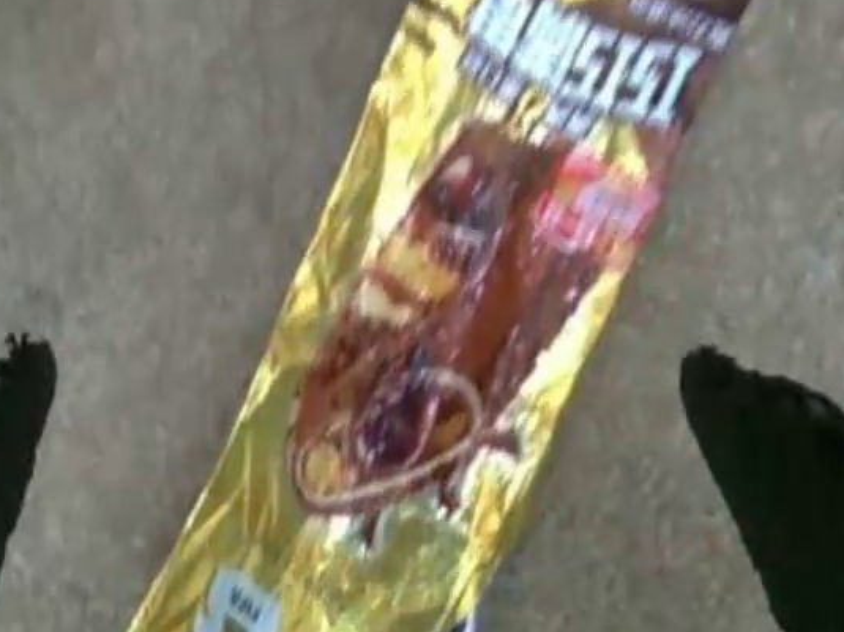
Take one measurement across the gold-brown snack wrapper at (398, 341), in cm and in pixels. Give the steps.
True size ≈ 6.8 cm
Endpoints: (289, 292), (559, 415)
Size in pixels = √((559 − 289)² + (415 − 292)²) = 297 px
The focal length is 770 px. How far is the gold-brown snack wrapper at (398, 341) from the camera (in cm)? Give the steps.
Depth = focal length × true size ÷ size in pixels = 770 × 6.8 ÷ 297 = 17.6 cm
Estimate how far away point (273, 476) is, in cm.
17.8
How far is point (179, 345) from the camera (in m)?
0.198
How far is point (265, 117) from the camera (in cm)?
20.4
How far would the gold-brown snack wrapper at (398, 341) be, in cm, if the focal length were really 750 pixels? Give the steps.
Depth = focal length × true size ÷ size in pixels = 750 × 6.8 ÷ 297 = 17.2 cm
